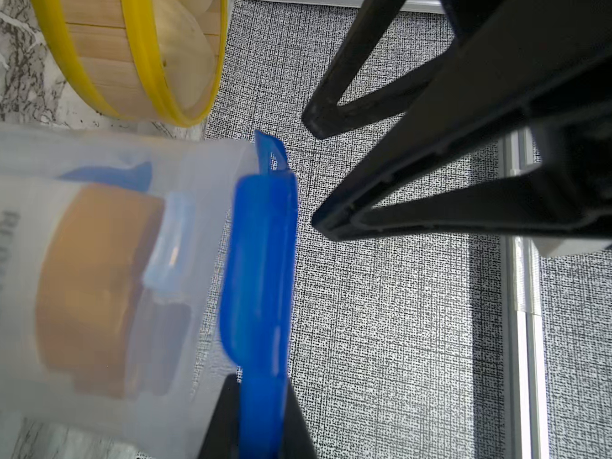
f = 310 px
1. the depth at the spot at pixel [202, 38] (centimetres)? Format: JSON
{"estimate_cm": 22.1}
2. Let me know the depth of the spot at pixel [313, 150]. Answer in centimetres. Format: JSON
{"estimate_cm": 54.8}
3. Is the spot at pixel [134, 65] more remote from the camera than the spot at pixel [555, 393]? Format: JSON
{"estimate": false}
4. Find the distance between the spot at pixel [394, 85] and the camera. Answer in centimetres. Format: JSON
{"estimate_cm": 12.5}
